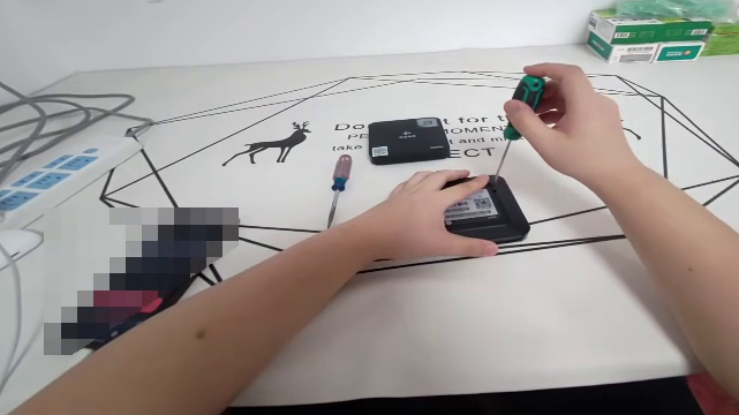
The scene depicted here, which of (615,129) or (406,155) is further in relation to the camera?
(406,155)

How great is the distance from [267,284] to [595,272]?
281 millimetres

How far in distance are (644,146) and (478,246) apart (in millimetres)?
320

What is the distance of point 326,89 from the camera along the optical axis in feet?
2.197

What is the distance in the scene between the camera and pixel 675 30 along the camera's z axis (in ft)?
1.752

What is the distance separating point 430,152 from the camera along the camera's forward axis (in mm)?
467

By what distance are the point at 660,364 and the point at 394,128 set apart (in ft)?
1.373

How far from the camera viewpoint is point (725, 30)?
0.526 meters

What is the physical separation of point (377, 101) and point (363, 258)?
1.349 feet

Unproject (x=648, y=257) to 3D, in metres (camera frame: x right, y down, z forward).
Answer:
(0.211, 0.052, 0.262)

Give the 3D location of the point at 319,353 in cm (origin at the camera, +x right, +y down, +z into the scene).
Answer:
(-3.4, 14.2, 32.5)

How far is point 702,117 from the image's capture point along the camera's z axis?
45.4 cm

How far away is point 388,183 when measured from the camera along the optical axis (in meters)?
0.457

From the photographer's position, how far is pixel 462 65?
2.243ft

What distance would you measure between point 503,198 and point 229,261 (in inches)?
11.52

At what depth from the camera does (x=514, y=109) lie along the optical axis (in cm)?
27.7

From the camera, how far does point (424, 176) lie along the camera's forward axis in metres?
0.394

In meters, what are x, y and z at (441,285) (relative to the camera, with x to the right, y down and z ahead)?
(0.067, 0.090, 0.346)

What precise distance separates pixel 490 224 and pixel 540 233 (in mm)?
62
